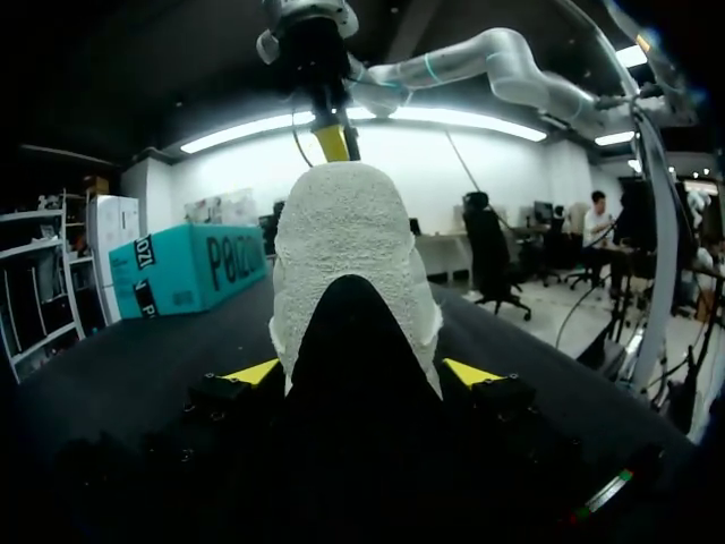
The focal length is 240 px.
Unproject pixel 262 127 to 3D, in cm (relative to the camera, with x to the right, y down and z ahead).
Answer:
(-132.0, -197.0, 247.8)

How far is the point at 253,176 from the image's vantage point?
9.411 ft

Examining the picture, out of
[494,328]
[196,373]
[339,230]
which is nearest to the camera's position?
[339,230]

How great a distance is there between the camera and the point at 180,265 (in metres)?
0.326

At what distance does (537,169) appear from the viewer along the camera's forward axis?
10.595 feet

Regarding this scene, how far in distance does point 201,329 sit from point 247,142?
3.545 metres

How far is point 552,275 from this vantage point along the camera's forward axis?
2.705m

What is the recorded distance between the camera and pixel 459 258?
339.3 cm

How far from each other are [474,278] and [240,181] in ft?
10.425

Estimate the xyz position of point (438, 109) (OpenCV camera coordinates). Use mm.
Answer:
(1004, -2236, 2481)

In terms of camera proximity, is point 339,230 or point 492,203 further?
point 492,203

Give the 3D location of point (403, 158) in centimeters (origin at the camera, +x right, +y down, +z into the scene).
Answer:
(56.6, -167.1, 300.7)

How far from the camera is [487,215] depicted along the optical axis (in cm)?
162.3

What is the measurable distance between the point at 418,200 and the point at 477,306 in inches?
122.85

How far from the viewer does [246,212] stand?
271.4 centimetres

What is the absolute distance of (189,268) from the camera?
1.081 feet

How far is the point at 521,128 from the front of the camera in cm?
271.1

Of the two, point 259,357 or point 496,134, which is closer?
point 259,357

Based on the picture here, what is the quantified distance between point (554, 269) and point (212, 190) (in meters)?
5.359

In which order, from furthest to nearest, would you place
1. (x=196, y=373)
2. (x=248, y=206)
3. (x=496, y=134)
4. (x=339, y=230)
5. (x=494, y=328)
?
(x=496, y=134) → (x=248, y=206) → (x=494, y=328) → (x=196, y=373) → (x=339, y=230)

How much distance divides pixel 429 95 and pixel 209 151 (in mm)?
3290

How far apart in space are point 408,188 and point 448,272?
4.422 ft

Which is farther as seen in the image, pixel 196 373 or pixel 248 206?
pixel 248 206
